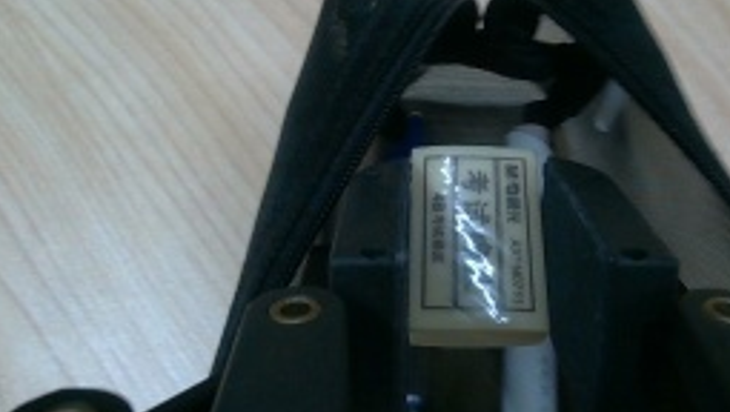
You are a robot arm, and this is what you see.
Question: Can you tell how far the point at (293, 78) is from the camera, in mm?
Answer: 190 millimetres

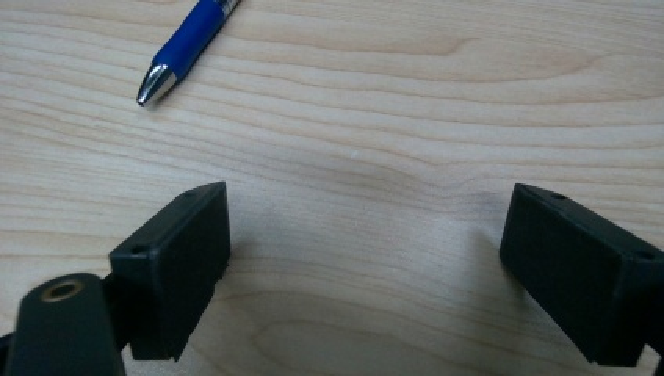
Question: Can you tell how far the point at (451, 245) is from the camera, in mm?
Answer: 105 millimetres

